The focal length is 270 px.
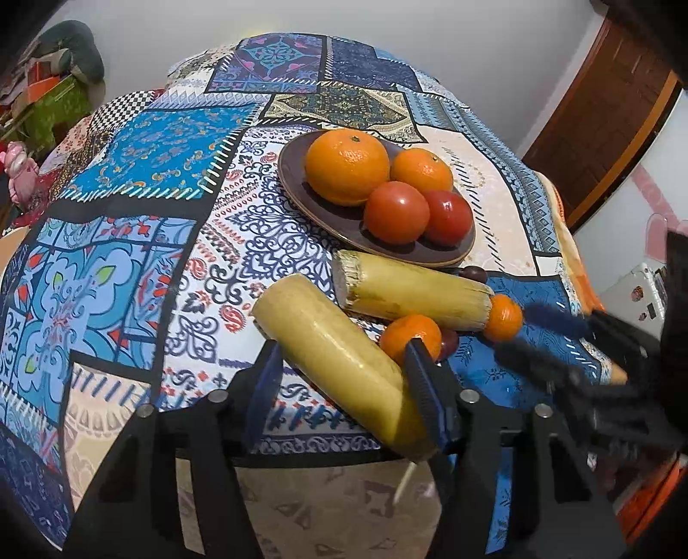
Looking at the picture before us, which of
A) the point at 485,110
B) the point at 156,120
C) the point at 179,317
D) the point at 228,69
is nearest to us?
the point at 179,317

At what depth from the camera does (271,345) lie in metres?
0.106

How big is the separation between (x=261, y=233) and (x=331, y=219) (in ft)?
0.171

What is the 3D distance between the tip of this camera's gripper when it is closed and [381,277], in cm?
4.3

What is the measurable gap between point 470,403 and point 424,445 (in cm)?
4.4

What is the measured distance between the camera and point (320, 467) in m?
0.095

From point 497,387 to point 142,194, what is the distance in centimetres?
32.4

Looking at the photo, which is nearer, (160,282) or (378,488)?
(378,488)

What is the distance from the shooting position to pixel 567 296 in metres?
0.233

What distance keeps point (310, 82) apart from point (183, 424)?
0.509m

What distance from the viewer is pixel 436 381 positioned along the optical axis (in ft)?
0.275

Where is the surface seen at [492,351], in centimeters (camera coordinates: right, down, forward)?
(11.4, 5.7, 17.4)

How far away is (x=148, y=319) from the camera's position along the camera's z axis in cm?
11.6

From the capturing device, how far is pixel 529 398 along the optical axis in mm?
155

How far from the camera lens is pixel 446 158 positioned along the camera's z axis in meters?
0.311

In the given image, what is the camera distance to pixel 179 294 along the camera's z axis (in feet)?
0.428

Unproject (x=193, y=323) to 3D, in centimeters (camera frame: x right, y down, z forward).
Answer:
(-8.2, 2.5, 12.5)

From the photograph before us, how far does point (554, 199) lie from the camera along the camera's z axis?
300 millimetres

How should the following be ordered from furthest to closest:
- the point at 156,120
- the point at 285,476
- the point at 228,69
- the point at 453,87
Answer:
the point at 453,87, the point at 228,69, the point at 156,120, the point at 285,476

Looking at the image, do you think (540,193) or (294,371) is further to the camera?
(540,193)

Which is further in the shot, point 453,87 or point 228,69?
point 453,87

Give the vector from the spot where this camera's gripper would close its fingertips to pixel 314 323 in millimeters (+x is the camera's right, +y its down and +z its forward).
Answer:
(-14, -14, -12)

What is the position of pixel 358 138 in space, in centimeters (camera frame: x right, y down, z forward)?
(1.0, -10.6, 18.1)

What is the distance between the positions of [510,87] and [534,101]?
313mm

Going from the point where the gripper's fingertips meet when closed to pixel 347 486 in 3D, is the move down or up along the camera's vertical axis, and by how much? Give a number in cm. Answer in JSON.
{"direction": "down", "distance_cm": 5.7}

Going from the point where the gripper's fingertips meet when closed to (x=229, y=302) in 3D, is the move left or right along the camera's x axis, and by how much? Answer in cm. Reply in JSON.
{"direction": "left", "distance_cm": 6.5}

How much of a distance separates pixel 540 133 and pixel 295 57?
2.160 meters
